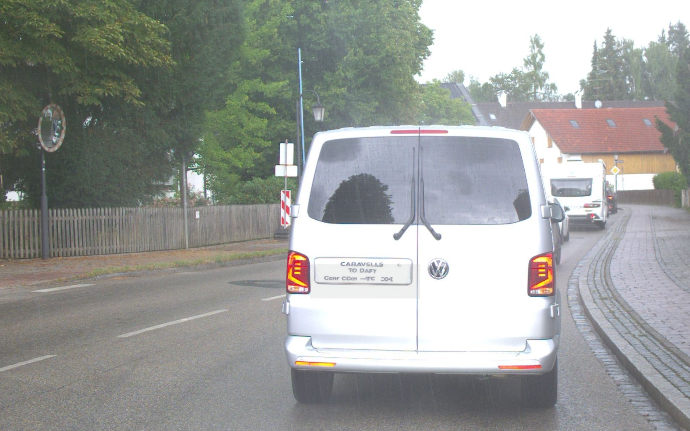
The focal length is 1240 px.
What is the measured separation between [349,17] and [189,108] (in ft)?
58.3

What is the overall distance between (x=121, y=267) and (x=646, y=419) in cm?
1466

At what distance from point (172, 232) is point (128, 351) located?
16.7m

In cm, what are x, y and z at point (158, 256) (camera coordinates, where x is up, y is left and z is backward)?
(-86, 398, -2655)

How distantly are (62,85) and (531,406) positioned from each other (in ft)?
62.4

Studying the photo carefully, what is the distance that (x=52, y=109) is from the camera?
979 inches

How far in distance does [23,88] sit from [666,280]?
483 inches

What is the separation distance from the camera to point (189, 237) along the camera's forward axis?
29.4m

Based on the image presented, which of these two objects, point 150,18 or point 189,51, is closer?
point 150,18

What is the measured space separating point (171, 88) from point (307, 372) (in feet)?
65.3

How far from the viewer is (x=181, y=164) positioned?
94.8ft

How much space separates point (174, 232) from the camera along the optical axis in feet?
93.8

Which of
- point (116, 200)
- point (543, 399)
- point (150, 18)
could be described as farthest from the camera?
point (116, 200)

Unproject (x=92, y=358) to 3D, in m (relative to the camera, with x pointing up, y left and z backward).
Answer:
(-1.30, 2.31, -11.39)

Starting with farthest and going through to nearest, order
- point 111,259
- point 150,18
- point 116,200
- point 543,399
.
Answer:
point 116,200
point 111,259
point 150,18
point 543,399

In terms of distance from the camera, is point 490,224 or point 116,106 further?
point 116,106

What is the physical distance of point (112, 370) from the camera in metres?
10.7

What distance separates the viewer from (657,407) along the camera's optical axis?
879 centimetres

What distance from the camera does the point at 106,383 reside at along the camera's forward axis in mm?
9979

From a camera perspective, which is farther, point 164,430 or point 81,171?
point 81,171

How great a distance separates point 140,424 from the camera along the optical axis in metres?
8.14

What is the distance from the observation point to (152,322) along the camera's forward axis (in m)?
14.7

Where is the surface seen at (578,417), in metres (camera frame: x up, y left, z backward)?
(-1.27, -1.47, -7.86)
